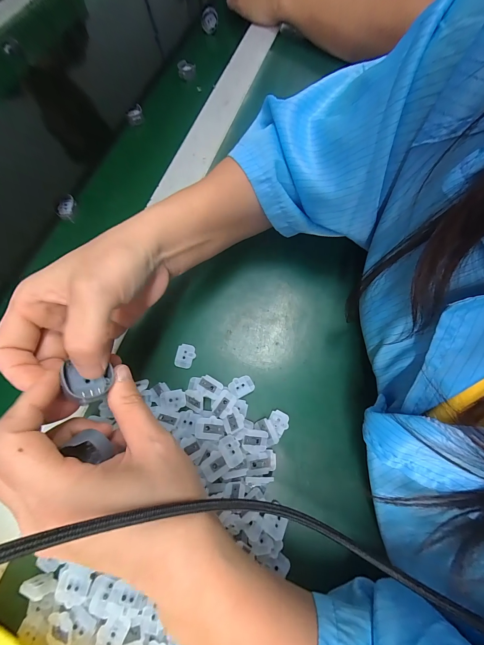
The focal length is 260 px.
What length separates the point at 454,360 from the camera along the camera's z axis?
0.151 metres

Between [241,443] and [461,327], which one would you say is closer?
[461,327]

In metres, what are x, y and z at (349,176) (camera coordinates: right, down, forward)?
(0.082, -0.111, 0.198)

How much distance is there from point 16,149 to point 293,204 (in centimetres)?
118.4

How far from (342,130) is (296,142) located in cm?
3.7

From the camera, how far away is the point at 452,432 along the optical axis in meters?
0.130

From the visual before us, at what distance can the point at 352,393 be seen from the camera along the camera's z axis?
0.761 ft

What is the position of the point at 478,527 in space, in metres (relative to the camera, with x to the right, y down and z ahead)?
(0.123, 0.106, 0.136)

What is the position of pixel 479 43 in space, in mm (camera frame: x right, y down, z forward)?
(121, -142, 133)

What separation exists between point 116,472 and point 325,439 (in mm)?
170

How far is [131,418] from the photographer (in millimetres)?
145

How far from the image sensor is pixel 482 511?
13.5cm

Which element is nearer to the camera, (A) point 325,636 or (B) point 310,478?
(A) point 325,636

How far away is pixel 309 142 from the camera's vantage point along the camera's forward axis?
0.719ft

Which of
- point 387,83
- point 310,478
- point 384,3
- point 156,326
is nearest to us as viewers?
point 387,83

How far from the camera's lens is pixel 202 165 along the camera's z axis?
34.1cm

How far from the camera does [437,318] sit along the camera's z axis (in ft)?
0.502

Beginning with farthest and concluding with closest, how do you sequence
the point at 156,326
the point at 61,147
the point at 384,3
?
the point at 61,147 → the point at 384,3 → the point at 156,326

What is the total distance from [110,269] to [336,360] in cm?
20.3

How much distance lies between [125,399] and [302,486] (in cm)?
16.1

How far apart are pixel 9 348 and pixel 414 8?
0.597 meters

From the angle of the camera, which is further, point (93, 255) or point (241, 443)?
point (241, 443)

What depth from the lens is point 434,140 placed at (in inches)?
6.14
